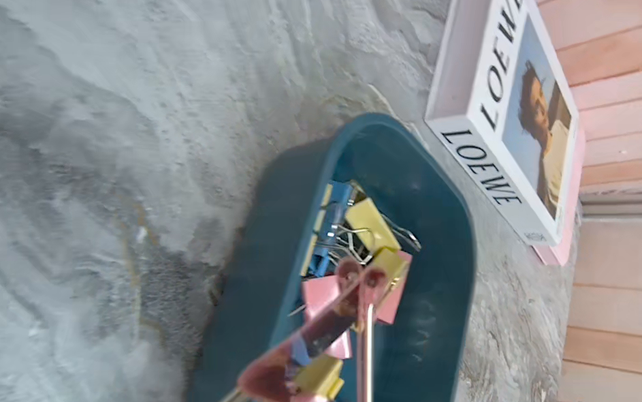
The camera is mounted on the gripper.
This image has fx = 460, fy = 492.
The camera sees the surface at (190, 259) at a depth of 229 millimetres.
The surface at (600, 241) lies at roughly 752 millimetres from the camera.
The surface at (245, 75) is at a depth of 256 millimetres.
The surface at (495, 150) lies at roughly 391 millimetres from the camera.
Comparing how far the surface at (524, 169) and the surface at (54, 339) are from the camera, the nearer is the surface at (54, 339).
